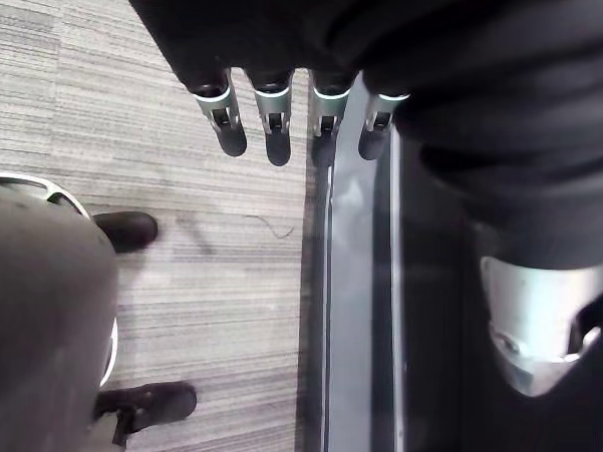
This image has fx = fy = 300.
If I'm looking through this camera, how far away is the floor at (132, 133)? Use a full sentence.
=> The floor at (132, 133) is at a depth of 55.2 cm.
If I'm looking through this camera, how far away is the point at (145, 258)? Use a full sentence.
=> The point at (145, 258) is at a depth of 54.5 cm.
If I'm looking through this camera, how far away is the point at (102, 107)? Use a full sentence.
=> The point at (102, 107) is at a depth of 53.8 cm.
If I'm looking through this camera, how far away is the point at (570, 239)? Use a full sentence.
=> The point at (570, 239) is at a depth of 7.3 cm.
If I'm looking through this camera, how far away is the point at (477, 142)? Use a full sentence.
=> The point at (477, 142) is at a depth of 6.6 cm.
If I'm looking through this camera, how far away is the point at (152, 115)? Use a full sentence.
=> The point at (152, 115) is at a depth of 56.5 cm.
